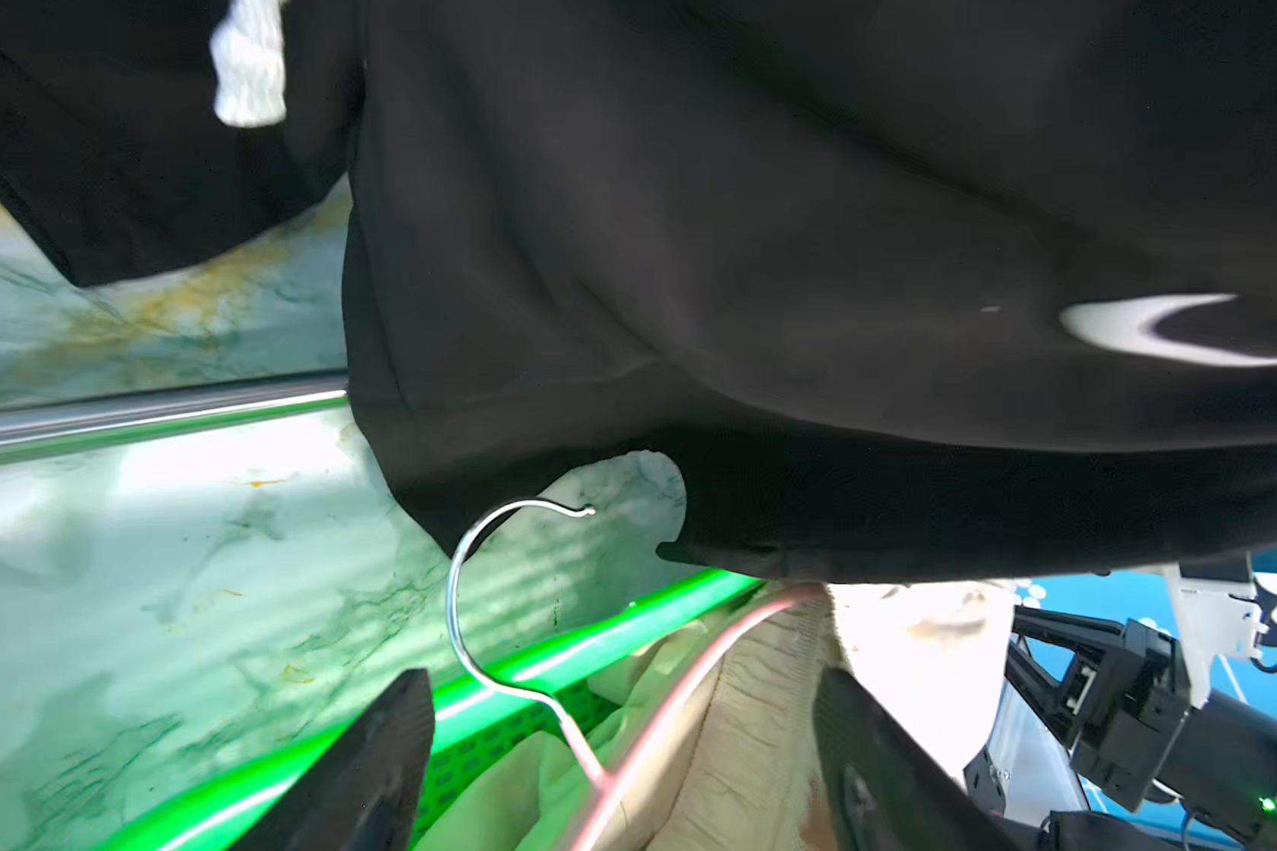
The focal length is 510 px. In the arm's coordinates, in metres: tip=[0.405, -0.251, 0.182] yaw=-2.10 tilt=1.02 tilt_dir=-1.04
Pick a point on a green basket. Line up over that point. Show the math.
Green basket: at (167, 845)
Spot straight below the gripper: (462, 671)
Gap right in the picture ~ -0.059 m
Gap up in the picture ~ -0.028 m
Picture right, in the arm's axes = (cos(yaw), sin(yaw)) = (cos(-2.10), sin(-2.10)) = (-0.505, -0.863)
Picture up, in the arm's axes = (-sin(yaw), cos(yaw)) = (0.863, -0.505)
Move = gap right * picture right + gap up * picture up = -0.059 * (-0.505, -0.863) + (-0.028) * (0.863, -0.505) = (0.006, 0.065) m
Goal = tip + move = (0.405, -0.251) + (0.006, 0.065) = (0.411, -0.186) m
Distance to move = sqrt(0.006**2 + 0.065**2) = 0.065 m
Already lined up (within 0.02 m)? 0.065 >= 0.02, so no
